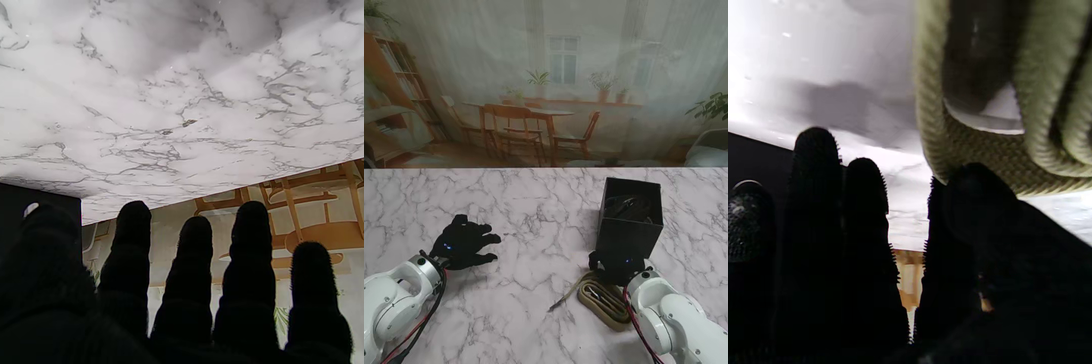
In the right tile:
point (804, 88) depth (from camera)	10.5cm.
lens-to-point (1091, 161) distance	11.2cm.
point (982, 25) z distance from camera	8.3cm.
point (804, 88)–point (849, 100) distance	1.8cm.
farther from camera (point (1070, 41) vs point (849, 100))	Point (849, 100).
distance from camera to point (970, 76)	10.3cm.
